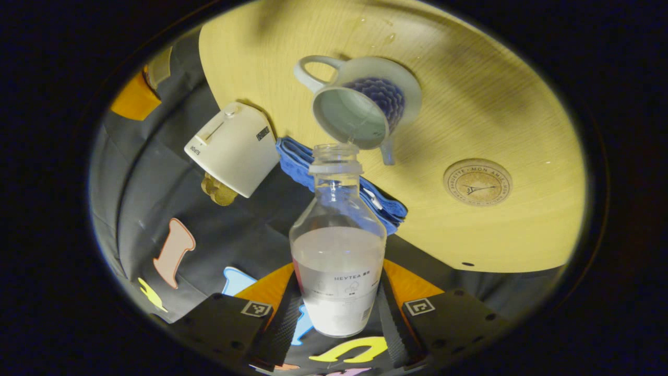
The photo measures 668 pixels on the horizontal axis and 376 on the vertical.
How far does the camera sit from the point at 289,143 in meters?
0.322

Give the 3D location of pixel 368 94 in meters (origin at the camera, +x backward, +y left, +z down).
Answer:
(-0.086, -0.021, -0.068)

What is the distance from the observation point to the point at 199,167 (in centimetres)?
39.9

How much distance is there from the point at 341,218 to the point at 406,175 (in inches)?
7.97

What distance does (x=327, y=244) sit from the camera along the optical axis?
0.080 metres

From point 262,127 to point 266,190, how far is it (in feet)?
0.691

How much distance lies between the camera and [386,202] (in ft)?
1.075

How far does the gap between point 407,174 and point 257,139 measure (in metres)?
0.291

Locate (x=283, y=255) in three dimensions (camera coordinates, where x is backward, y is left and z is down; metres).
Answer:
(-0.406, 0.137, 0.199)

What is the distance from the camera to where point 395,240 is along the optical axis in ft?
1.658

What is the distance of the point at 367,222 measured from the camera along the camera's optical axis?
89 millimetres

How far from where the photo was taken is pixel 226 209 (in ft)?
1.283

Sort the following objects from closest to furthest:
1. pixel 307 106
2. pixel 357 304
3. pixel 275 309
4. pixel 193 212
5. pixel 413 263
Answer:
pixel 275 309, pixel 357 304, pixel 307 106, pixel 193 212, pixel 413 263

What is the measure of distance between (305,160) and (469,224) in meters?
0.384

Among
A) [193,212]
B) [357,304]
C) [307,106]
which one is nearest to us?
[357,304]

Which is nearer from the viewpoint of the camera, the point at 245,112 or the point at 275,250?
the point at 245,112

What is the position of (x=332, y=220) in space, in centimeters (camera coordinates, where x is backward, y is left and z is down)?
(-8.6, 0.1, 1.8)

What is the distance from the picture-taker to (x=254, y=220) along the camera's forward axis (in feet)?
1.345

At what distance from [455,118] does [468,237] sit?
1.196 feet

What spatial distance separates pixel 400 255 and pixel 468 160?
458mm

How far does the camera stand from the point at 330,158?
87 mm

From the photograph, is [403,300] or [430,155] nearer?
[403,300]

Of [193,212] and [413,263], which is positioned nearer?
[193,212]
